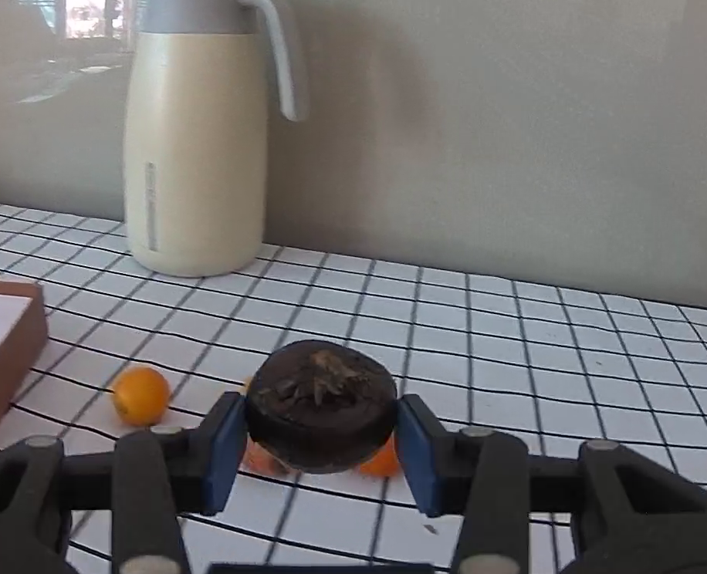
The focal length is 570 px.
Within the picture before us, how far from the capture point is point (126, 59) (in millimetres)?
583

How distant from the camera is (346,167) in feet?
1.94

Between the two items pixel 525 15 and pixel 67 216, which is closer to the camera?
pixel 525 15

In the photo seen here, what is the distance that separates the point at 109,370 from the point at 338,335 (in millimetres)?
176

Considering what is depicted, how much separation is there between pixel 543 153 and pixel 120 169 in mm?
477

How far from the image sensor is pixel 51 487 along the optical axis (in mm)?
73

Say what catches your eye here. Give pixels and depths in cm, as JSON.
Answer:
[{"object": "dark mangosteen", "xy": [321, 416], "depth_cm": 13.6}]

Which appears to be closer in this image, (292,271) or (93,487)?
(93,487)

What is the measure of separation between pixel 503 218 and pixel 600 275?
5.01 inches

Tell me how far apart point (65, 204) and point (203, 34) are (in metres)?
0.35

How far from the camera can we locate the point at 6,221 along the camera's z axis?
588 mm

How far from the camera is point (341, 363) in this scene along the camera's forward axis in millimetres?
146

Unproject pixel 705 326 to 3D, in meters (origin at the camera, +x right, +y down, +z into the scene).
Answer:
(0.361, 0.043, 0.513)

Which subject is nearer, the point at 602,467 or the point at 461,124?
the point at 602,467

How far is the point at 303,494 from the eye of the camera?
0.30m

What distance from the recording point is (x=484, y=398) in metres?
0.39

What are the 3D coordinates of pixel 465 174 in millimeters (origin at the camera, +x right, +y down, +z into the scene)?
(115, -114, 574)

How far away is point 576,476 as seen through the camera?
0.09 m
